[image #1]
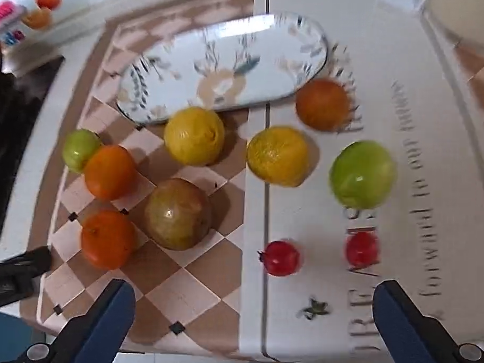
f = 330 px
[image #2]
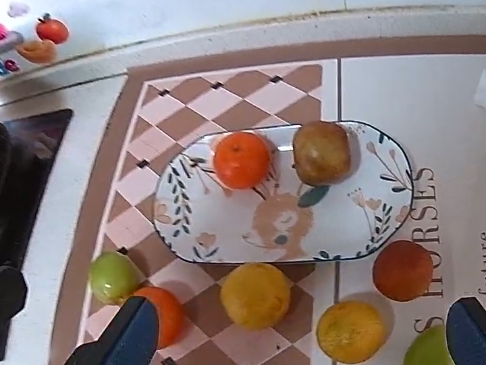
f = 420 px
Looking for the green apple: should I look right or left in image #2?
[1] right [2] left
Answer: [2] left
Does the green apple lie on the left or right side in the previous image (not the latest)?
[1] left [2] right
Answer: [2] right
